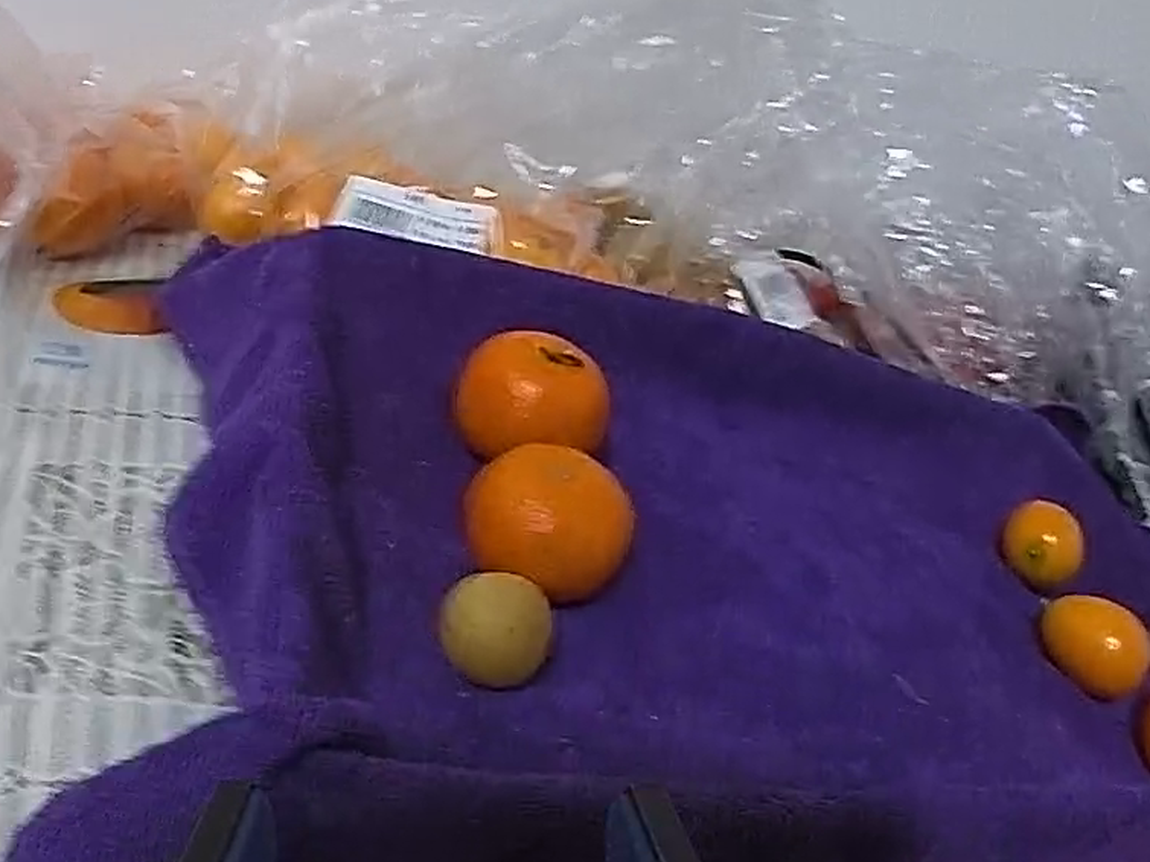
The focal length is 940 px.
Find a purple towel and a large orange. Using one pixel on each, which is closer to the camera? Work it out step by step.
Purple towel: pixel (815, 641), depth ≈ 24.4 cm
Large orange: pixel (544, 510), depth ≈ 21.2 cm
Comparison: 21.2 < 24.4
Closer to the camera: large orange
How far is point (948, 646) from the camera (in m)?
0.260
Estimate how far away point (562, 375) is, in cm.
24.7
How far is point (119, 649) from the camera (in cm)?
18.9
